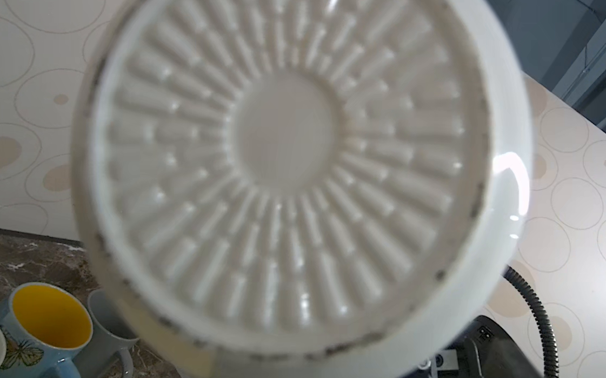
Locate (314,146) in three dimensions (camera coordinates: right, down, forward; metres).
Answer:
(0.003, -0.007, 0.067)

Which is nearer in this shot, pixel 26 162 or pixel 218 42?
pixel 218 42

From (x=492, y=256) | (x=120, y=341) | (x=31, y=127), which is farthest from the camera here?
(x=31, y=127)

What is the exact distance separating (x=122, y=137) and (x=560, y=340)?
2.677 ft

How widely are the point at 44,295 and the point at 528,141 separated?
0.53 m

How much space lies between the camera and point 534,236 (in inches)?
26.83

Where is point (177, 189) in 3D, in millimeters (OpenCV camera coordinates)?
(-21, 0, 70)

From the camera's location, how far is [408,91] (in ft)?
0.21

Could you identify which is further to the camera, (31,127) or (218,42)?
(31,127)

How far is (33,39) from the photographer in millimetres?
547

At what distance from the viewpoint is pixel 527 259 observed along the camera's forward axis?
677mm

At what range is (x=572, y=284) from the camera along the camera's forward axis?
64.2 cm

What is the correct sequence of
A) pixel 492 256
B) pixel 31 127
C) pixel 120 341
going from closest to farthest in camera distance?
pixel 492 256, pixel 120 341, pixel 31 127

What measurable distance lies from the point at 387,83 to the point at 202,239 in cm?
4.1

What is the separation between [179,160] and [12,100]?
2.131ft

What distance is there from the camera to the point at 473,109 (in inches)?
2.30

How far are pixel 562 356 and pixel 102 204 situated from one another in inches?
32.22

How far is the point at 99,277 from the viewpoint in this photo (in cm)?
7.3

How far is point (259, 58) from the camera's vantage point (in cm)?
6.9

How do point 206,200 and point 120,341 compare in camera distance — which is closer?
point 206,200

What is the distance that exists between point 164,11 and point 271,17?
20mm

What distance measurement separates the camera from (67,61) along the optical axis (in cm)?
59.3

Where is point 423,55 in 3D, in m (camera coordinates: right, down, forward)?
(0.022, -0.023, 0.062)
